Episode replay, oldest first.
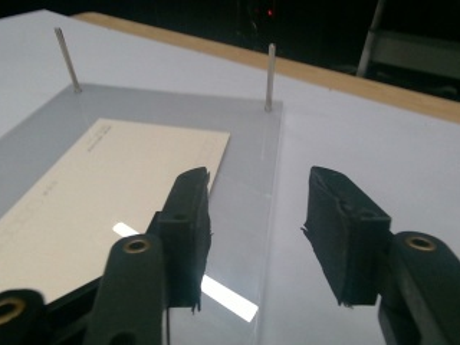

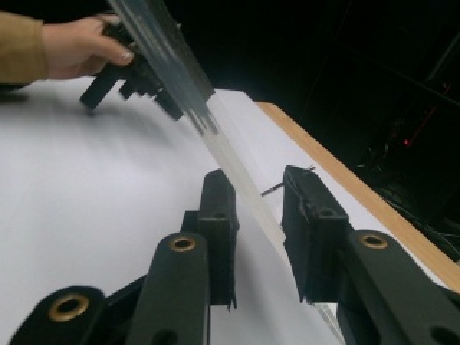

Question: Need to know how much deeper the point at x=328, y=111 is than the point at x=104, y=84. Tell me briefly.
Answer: 45.8 inches.

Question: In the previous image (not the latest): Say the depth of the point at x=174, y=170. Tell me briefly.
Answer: Somewhere near 10.1 inches.

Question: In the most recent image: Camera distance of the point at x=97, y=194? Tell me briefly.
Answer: Depth: 13.0 inches.

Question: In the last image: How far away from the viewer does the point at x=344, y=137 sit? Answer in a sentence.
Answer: It's 63.5 inches away.

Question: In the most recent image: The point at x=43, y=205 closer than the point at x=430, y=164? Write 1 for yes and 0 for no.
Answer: 1

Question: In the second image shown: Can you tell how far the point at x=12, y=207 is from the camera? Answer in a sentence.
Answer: It's about 11.2 inches away.

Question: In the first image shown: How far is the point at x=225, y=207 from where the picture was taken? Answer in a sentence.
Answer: I'd say 8.9 inches.

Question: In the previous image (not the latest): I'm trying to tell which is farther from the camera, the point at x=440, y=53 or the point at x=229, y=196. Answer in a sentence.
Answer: It's the point at x=440, y=53.

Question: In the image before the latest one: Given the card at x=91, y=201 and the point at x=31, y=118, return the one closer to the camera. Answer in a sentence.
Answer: The card at x=91, y=201 is closer to the camera.

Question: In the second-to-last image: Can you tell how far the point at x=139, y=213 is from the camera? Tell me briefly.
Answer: Somewhere near 8.7 inches.

